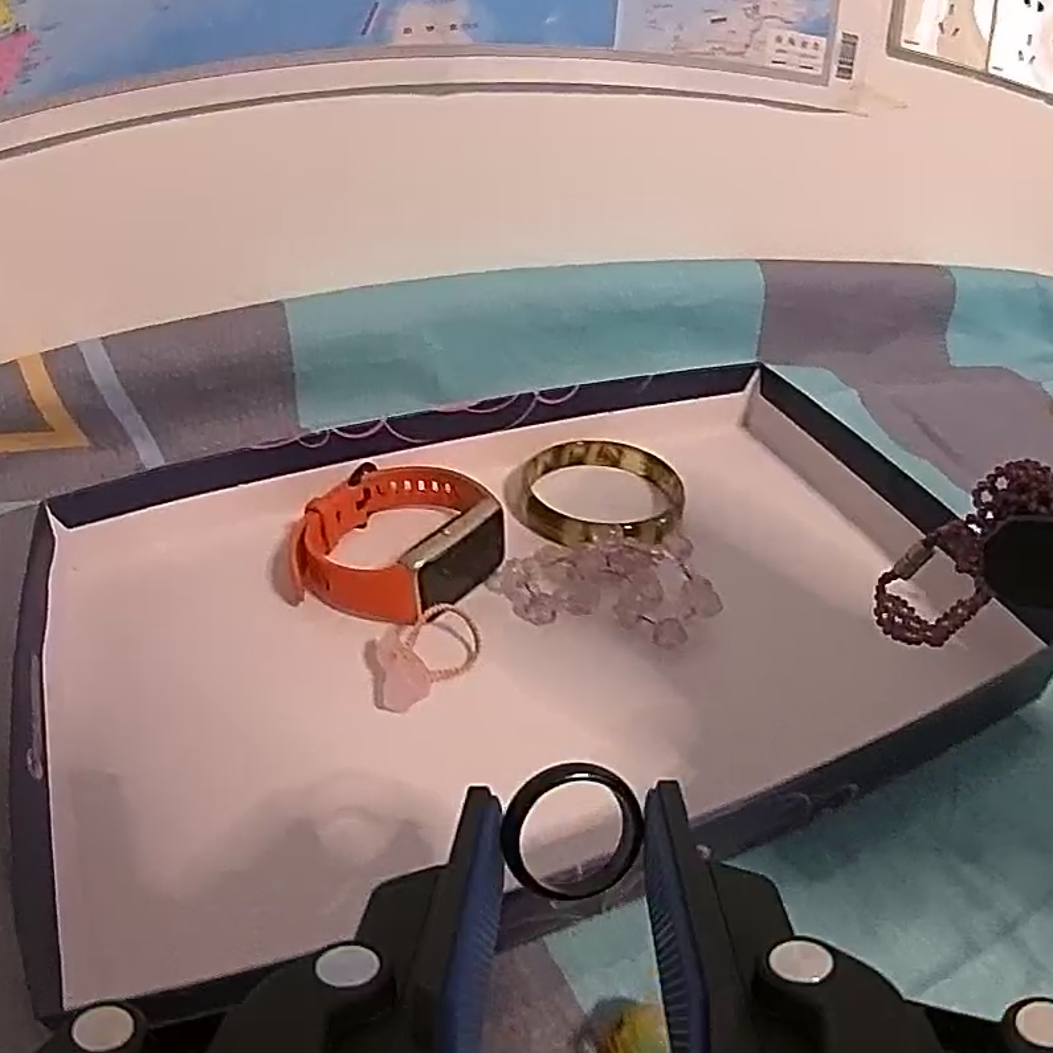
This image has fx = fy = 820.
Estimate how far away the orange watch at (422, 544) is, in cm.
26.2
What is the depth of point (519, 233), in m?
0.364
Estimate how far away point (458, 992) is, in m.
0.078
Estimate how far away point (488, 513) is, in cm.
25.3
